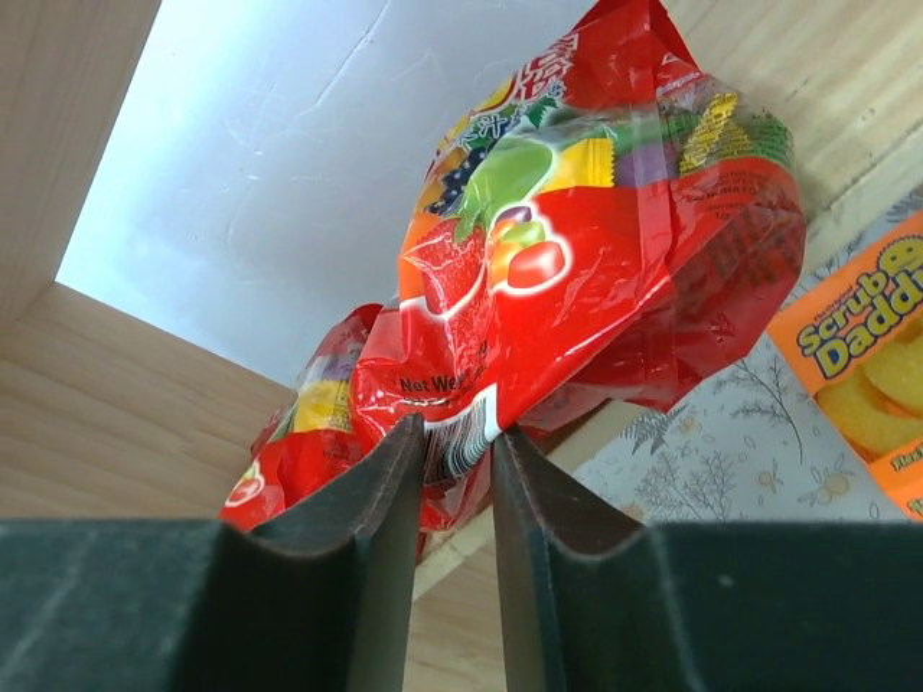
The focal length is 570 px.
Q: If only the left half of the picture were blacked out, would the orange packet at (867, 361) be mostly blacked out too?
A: No.
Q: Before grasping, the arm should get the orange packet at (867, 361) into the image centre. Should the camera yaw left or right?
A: Right.
